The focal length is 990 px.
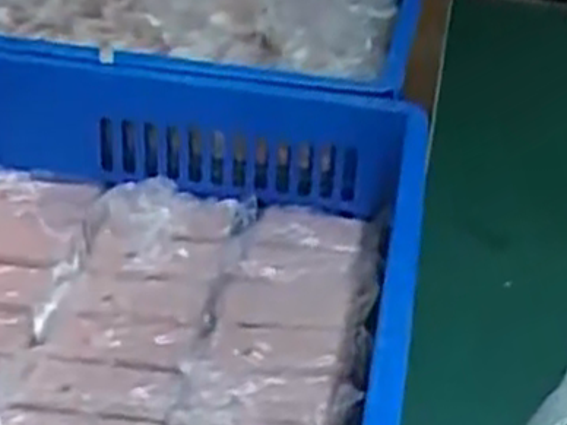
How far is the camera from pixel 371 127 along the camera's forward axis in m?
0.811

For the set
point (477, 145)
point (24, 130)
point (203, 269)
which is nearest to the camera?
point (203, 269)

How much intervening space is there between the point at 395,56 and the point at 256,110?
0.176 meters

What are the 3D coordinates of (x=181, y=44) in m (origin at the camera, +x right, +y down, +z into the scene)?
(-0.103, -0.173, 1.043)

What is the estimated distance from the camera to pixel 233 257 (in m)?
0.781

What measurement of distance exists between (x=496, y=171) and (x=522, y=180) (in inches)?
1.76

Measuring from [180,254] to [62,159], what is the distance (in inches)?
6.40

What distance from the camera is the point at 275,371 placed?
26.33 inches

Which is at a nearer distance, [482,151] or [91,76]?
[91,76]

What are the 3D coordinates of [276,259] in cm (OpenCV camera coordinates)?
(-0.4, 3.7, 78.4)

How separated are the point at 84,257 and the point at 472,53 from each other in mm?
589

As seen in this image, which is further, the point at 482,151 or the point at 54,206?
the point at 482,151

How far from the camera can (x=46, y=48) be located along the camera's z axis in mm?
857

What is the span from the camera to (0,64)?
84.7cm

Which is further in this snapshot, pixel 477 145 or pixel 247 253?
pixel 477 145

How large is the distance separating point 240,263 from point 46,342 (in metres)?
0.153

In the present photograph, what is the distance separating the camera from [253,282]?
0.761 metres

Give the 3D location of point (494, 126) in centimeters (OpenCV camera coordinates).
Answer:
(25.7, -10.5, 119.2)

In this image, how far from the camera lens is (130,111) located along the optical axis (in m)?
0.830

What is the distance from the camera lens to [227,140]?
0.830 meters

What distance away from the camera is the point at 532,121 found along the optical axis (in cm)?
120.6

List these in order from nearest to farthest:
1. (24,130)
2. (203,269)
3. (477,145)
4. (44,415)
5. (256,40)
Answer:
(44,415) → (203,269) → (24,130) → (256,40) → (477,145)

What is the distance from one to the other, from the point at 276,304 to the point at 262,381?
0.305ft
